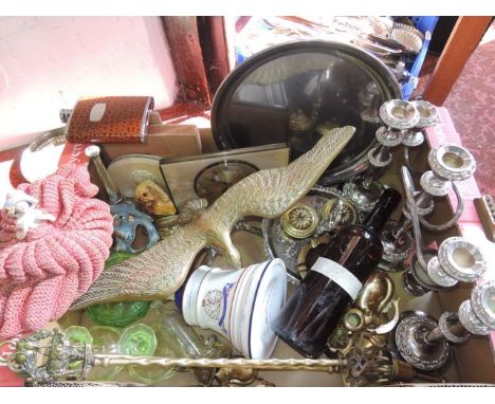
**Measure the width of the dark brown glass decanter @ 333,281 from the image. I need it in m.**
about 0.065 metres

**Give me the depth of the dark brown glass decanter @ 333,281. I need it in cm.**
about 76.9 centimetres

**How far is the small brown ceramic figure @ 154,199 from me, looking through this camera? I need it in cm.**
about 88.7 centimetres

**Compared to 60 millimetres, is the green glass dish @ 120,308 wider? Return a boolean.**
true

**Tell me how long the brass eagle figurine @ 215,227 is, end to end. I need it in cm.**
about 42.7 centimetres

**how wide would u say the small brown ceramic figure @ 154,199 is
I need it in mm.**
about 37 millimetres

